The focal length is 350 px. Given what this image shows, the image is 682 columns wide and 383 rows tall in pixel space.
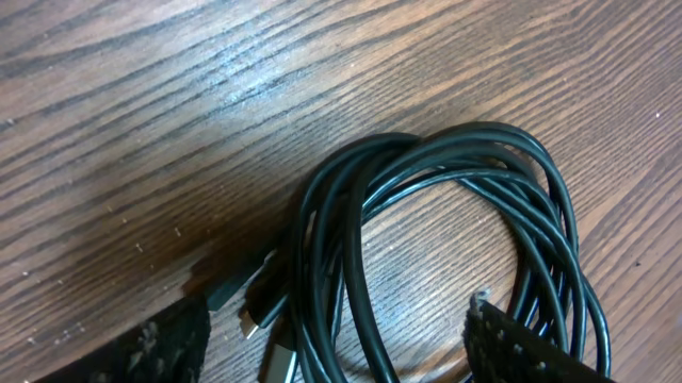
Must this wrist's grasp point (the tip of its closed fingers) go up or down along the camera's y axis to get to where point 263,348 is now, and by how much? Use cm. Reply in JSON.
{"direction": "down", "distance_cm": 2.6}

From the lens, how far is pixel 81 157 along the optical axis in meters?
0.108

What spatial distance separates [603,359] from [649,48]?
0.499ft

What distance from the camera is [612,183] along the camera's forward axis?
0.172 m

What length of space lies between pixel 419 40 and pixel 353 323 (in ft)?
0.382

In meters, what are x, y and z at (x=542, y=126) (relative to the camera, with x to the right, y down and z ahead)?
(0.091, -0.030, 0.156)

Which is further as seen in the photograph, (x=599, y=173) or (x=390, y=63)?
(x=599, y=173)

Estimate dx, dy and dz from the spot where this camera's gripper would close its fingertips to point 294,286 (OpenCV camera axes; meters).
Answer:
(-0.015, -0.001, 0.023)

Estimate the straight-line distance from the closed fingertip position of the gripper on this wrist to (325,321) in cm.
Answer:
2.1

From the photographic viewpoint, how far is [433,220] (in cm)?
14.6

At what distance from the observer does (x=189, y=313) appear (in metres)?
0.084

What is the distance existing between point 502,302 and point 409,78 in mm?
111

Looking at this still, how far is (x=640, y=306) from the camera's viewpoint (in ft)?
0.616

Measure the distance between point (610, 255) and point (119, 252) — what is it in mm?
222

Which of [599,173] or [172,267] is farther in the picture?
[599,173]

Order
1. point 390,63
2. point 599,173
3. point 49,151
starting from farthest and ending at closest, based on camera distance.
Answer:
point 599,173 > point 390,63 > point 49,151

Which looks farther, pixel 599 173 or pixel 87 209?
pixel 599 173

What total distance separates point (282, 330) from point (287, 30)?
0.359 ft

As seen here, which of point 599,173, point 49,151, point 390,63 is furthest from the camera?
point 599,173

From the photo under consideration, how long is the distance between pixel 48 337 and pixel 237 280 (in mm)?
61

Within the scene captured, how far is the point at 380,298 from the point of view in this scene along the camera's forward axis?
0.143 metres

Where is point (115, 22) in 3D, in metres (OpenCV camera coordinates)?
(-0.071, -0.053, 0.107)

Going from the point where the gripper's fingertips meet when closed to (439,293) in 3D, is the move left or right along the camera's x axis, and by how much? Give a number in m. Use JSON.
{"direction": "right", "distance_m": 0.043}

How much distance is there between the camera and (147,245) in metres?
0.116

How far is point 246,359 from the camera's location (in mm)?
130

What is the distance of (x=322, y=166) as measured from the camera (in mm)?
126

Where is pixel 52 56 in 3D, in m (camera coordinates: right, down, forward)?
(-0.087, -0.041, 0.104)
